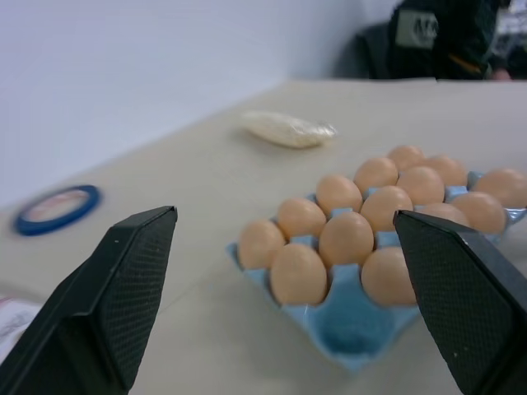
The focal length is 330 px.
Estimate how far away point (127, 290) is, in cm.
6.7
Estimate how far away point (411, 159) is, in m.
0.333
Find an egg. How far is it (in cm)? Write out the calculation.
Position in the image: (299, 275)
Opposite edges: (298, 243), (298, 304)
Size in the image = 304 − 243 = 61 px
Real size ≈ 4.1 cm
Depth = focal length × real size / size in the image = 330 × 4.1 / 61 = 22.2 cm
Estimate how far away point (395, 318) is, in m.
0.189
